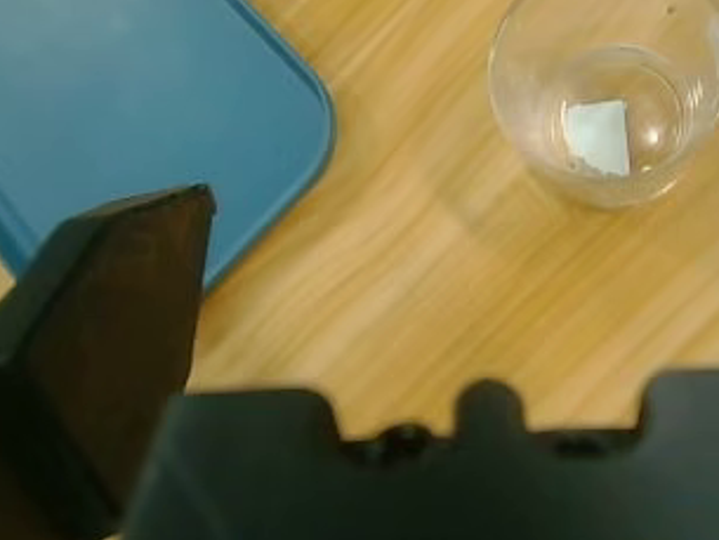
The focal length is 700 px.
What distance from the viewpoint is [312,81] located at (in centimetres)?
31.5

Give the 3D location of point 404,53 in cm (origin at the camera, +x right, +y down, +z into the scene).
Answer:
(1.9, -9.6, 30.7)

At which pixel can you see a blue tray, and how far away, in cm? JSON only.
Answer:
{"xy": [95, 74], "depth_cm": 36.6}

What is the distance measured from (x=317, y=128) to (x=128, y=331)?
233mm

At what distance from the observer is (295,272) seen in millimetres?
325

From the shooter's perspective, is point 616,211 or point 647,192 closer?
point 647,192

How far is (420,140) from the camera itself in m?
0.304

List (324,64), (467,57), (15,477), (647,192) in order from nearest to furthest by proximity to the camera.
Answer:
(15,477), (647,192), (467,57), (324,64)

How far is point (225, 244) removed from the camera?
0.338 meters

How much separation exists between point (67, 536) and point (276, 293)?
23.7 cm

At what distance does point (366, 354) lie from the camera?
1.023 feet

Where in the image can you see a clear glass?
[611, 78]

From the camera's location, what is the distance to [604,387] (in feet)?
0.894

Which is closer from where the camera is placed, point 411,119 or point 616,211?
point 616,211

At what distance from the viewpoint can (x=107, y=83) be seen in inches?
14.31

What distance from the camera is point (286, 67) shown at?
32.7 cm

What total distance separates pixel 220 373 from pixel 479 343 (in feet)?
0.402

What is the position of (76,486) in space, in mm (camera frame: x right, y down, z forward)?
(-32, 25, 90)

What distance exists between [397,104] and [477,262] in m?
0.079
